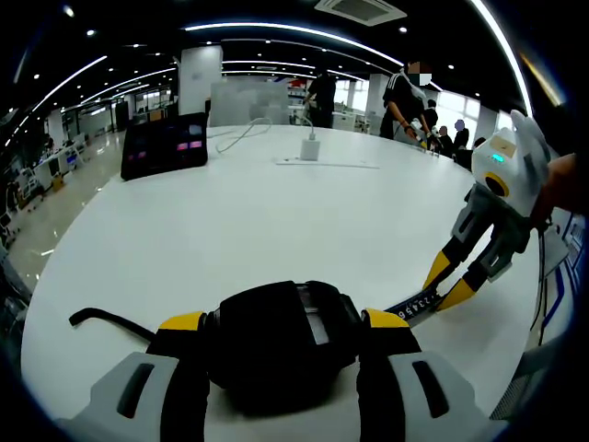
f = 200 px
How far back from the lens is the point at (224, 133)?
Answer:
728 millimeters
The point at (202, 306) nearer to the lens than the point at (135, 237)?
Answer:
Yes
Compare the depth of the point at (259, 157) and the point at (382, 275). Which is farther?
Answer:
The point at (259, 157)
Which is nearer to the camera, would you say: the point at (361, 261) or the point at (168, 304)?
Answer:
The point at (168, 304)
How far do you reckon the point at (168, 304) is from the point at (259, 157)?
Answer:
416 millimeters
